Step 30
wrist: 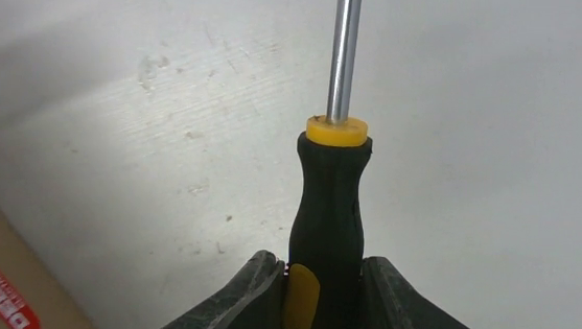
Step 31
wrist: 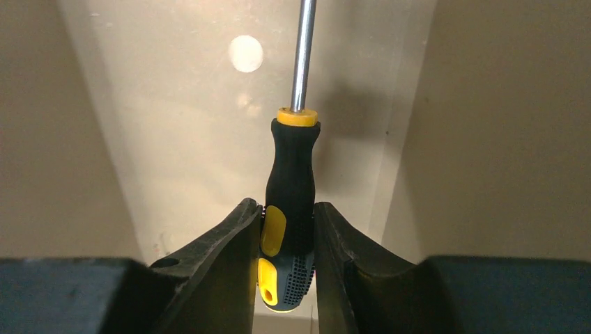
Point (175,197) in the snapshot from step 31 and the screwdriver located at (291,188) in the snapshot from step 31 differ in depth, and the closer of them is the screwdriver located at (291,188) in the snapshot from step 31.
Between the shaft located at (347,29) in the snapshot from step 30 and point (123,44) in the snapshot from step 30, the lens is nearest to the shaft located at (347,29) in the snapshot from step 30.
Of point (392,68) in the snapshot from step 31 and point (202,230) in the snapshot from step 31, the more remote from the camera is point (202,230) in the snapshot from step 31.
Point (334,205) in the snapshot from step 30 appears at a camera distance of 4.6 in.
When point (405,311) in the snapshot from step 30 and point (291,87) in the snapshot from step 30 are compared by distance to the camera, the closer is point (405,311) in the snapshot from step 30.
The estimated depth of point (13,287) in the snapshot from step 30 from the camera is 13.3 in.
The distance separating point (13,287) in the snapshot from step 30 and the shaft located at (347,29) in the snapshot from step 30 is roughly 13.0 in.
